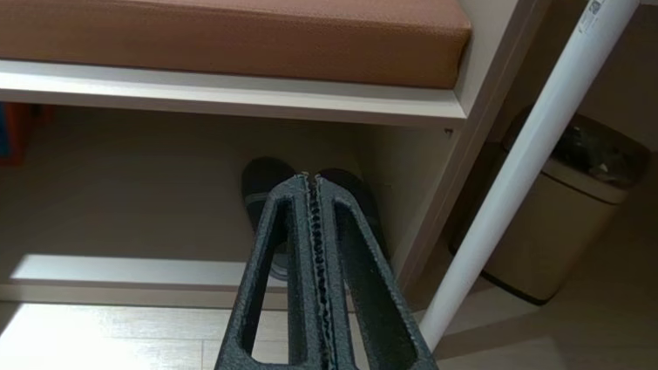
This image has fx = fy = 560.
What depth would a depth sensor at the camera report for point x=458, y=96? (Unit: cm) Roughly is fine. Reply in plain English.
Point x=458, y=96 appears at a camera distance of 72 cm.
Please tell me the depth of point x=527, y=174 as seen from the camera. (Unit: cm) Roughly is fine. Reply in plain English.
Seen from the camera, point x=527, y=174 lies at a depth of 65 cm.
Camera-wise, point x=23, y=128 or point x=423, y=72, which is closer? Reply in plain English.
In this photo, of point x=23, y=128 and point x=423, y=72, the one closer to the camera is point x=423, y=72.
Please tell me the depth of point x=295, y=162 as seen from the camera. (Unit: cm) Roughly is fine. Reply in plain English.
In camera coordinates, point x=295, y=162 has a depth of 110 cm.
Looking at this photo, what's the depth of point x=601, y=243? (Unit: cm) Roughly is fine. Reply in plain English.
Measured from the camera, point x=601, y=243 is 120 cm away.
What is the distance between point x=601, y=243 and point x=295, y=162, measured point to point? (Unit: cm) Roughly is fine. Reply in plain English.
Point x=295, y=162 lies at a distance from point x=601, y=243 of about 64 cm.
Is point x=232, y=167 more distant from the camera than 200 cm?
No
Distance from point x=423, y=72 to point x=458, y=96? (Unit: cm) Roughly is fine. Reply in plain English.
Taking depth into account, point x=458, y=96 and point x=423, y=72 are 5 cm apart.
